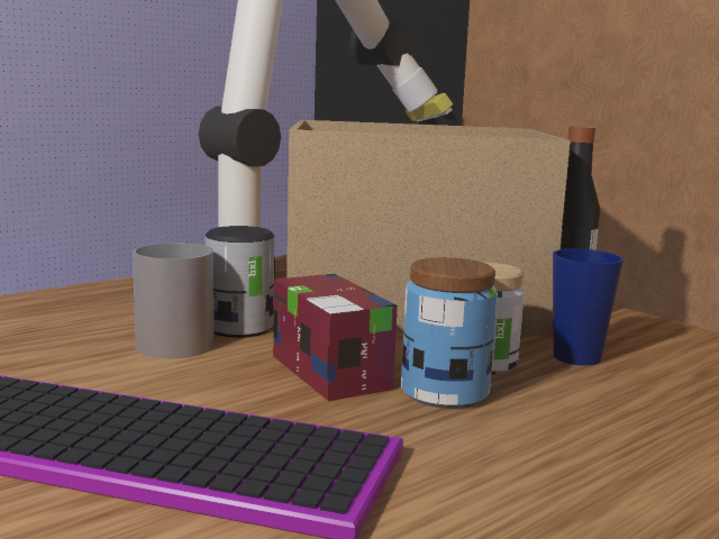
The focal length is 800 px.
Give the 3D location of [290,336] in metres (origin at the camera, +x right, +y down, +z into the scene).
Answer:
(-0.066, 0.064, 0.766)

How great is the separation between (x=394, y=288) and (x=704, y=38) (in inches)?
24.47

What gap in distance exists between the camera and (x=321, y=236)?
878 mm

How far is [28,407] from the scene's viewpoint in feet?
2.07

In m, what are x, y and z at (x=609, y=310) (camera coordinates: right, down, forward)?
(0.252, 0.041, 0.807)

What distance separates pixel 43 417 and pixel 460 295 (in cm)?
34.2

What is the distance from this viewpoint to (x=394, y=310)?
0.72 m

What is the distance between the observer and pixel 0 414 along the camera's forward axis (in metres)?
0.61

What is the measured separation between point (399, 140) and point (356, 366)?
0.27 m

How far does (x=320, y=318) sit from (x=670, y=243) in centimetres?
72.6

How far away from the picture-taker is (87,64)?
118.8 cm

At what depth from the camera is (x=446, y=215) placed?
875 millimetres

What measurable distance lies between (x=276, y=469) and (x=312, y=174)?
15.62 inches

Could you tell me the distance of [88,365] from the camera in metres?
0.77

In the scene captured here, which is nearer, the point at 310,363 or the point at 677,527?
the point at 677,527

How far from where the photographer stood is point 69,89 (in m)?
1.18

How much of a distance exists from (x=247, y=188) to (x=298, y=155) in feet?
0.69

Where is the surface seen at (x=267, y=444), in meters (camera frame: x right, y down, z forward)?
(-0.066, 0.126, 0.582)

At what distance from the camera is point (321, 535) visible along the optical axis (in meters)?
0.49
